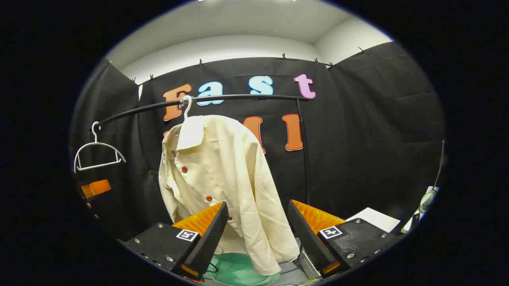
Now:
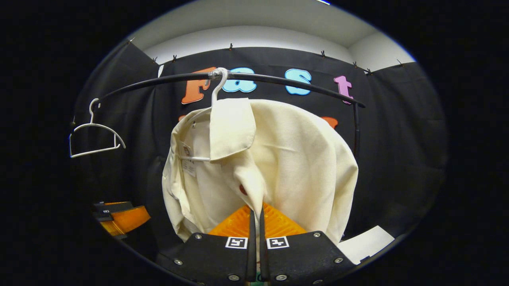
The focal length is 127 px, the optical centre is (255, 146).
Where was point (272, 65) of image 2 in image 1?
[238, 76]
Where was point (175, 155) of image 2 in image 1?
[166, 157]
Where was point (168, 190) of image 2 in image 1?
[164, 184]
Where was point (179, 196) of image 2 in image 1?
[171, 185]
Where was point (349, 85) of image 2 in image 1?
[310, 81]
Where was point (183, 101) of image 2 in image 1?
[165, 119]
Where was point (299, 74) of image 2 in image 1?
[261, 80]
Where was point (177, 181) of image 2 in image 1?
[170, 175]
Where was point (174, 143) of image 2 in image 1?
[164, 149]
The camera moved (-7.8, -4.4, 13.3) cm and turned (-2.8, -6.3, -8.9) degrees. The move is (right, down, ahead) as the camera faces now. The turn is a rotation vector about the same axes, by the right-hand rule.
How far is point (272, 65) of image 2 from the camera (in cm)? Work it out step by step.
Match in image 1: (238, 76)
Lens distortion: too large to triangulate
Depth by eye ~ 77.4 cm
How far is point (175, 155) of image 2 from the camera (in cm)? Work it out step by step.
Match in image 1: (166, 157)
Lens distortion: too large to triangulate
Depth by eye ~ 25.5 cm
